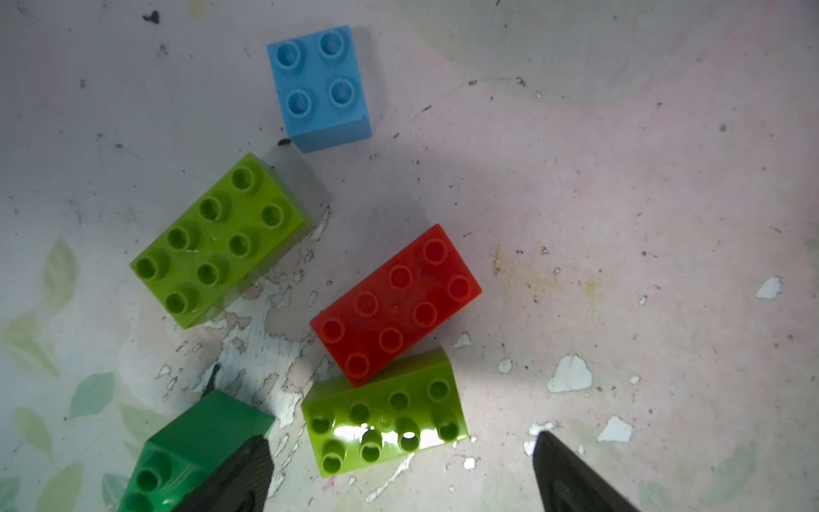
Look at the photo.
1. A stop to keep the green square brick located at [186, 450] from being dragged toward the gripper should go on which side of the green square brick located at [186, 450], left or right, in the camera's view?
Right
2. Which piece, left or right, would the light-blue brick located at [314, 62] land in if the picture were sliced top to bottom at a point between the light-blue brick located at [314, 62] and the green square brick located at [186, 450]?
Right
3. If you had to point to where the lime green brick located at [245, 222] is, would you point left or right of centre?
Left
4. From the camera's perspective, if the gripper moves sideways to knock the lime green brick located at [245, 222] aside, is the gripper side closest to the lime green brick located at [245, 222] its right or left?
Left
